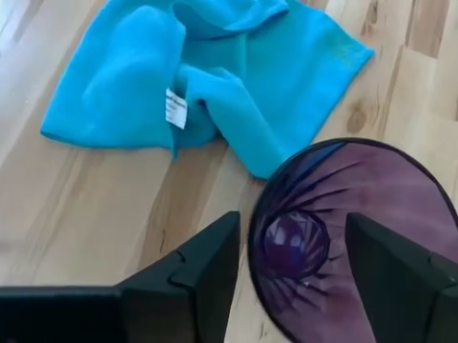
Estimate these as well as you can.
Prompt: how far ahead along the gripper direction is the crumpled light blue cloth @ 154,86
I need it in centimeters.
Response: 15.8 cm

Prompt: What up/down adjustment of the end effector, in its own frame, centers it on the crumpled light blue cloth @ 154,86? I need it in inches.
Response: Up: 1.5 in

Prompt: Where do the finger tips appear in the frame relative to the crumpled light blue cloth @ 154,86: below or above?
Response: Below

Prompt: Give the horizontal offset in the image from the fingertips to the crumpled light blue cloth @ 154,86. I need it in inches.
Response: Left: 4.1 in

